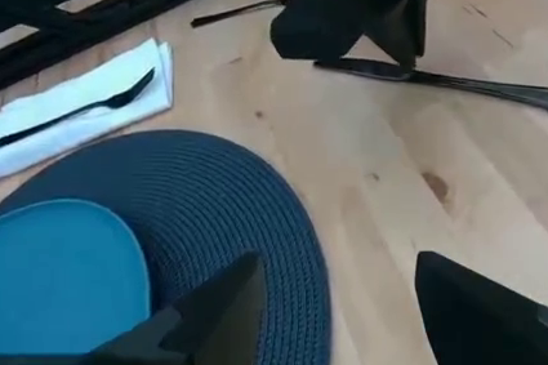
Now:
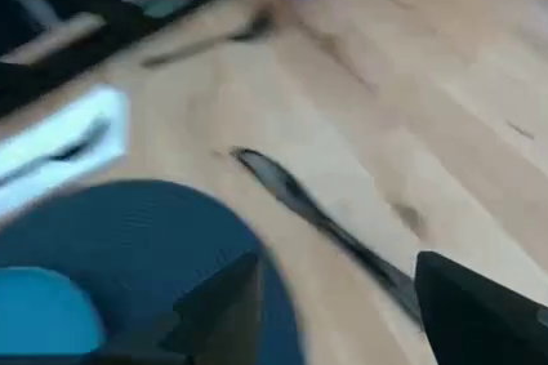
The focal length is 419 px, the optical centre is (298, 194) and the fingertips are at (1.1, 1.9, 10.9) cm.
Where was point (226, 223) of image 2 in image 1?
[265, 180]
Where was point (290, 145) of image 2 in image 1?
[328, 112]
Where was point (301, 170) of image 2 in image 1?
[336, 137]
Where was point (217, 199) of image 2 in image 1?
[258, 155]
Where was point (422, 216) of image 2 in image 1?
[449, 187]
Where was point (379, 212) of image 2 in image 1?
[408, 179]
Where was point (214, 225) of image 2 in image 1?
[255, 180]
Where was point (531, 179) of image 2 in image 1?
out of view
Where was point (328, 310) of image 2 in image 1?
[357, 268]
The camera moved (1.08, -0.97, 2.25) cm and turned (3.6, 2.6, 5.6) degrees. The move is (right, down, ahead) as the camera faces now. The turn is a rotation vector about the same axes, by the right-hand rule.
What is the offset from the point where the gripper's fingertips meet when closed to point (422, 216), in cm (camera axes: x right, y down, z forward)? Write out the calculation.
In image 1: (449, 187)
Lens distortion: small
With the camera's turn undone = (449, 187) rotated by (-3.6, -2.6, -5.6) degrees = (428, 200)
Disparity in y = 200 − 216 = -16 px
Pixels from centre = 200 − 194 = 6 px
Depth = (focal length × move down − pixels from centre × move ahead) / disparity = (419 × (-0.97) − 6 × 2.25) / (-16) = (-406.43 − 13.5) / (-16) = -419.93 / (-16) = 26.2 cm
Right of the camera = (x − centre x) × depth / focal length = (422 − 298) × 26.2 / 419 = 7.8 cm
Down from the camera = (y − centre y) × depth / focal length = (216 − 194) × 26.2 / 419 = 1.4 cm
From the fingertips = (right, down, depth) − fingertips = (7.8, 1.4, 26.2) − (1.1, 1.9, 10.9) = (6.7, -0.5, 15.3) cm
Would the fingertips close on that exact spot? no
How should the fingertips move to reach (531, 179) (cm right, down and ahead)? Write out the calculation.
In image 1: out of view, so can't triangulate
Estimated depth ≈ 25.5 cm
Right of the camera = (x − centre x) × depth / focal length = (531 − 298) × 25.5 / 419 = 14.2 cm
Down from the camera = (y − centre y) × depth / focal length = (179 − 194) × 25.5 / 419 = -0.9 cm
From the fingertips = (right, down, depth) − fingertips = (14.2, -0.9, 25.5) − (1.1, 1.9, 10.9) = (13.1, -2.8, 14.6) cm
Would the fingertips close on that exact spot? no
